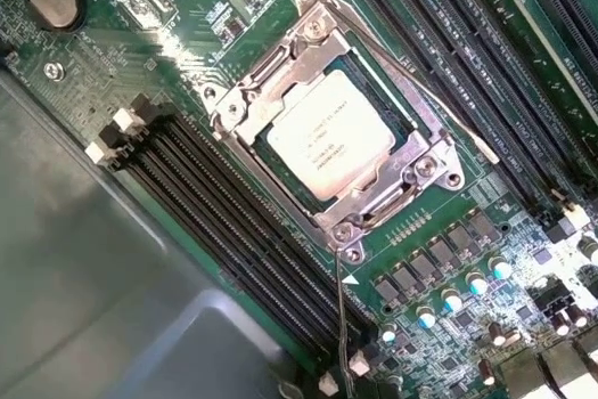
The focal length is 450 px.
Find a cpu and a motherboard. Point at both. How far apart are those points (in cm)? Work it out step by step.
Cpu: at (328, 148), depth: about 18.7 cm
Motherboard: at (480, 247), depth: about 20.4 cm
Offset in the image plane: about 8.0 cm
Depth offset = 20.4 - 18.7 = 1.7 cm
Straight-line distance = sqrt(offset in the image plane^2 + depth offset^2) = sqrt(8.0^2 + 1.7^2) = 8.2 cm
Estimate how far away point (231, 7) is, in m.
0.178
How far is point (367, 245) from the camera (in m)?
0.210
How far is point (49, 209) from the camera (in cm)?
17.3
